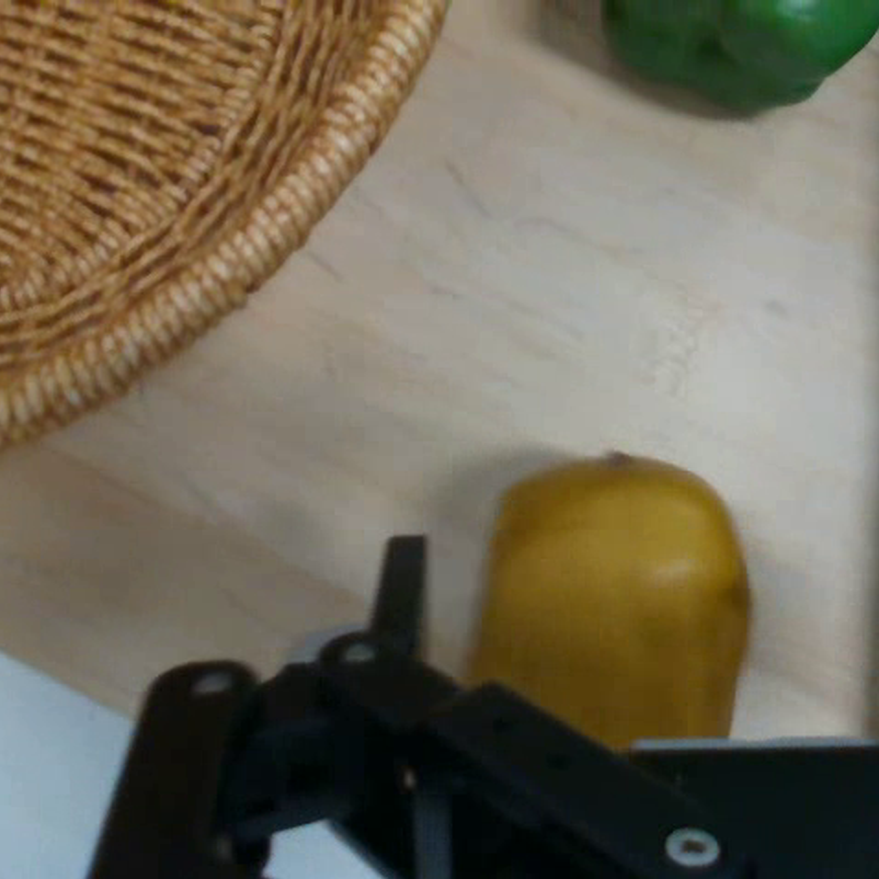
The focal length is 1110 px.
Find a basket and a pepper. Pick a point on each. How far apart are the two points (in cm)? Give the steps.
Basket: pixel (111, 166), depth ≈ 25.6 cm
Pepper: pixel (753, 56), depth ≈ 23.3 cm
Gap in the image plane ≈ 14.2 cm
Depth gap = 25.6 - 23.3 = 2.3 cm
Total distance = sqrt(gap in the image plane^2 + depth gap^2) = sqrt(14.2^2 + 2.3^2) = 14.4 cm
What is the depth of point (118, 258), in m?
0.253
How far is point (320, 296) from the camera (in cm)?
26.0
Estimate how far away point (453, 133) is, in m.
0.266
